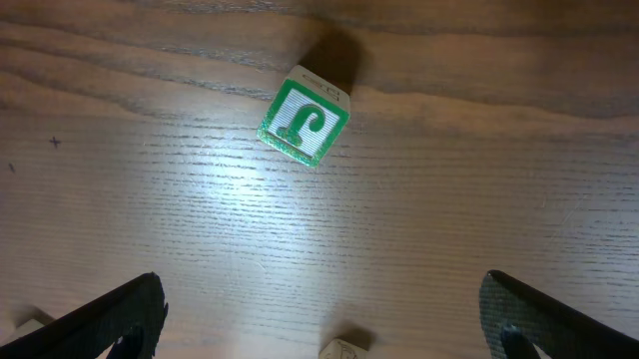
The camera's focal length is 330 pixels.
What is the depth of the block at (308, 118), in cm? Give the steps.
True size ≈ 2.9 cm
Edge pixels: (274, 99), (337, 134)
Size in pixels = √((337 - 274)² + (134 - 99)²) = 72 px
Distance = focal length × true size / size in pixels = 330 × 2.9 / 72 = 13.3 cm
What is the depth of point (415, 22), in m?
0.14
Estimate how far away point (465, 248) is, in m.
0.19
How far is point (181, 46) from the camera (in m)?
0.15
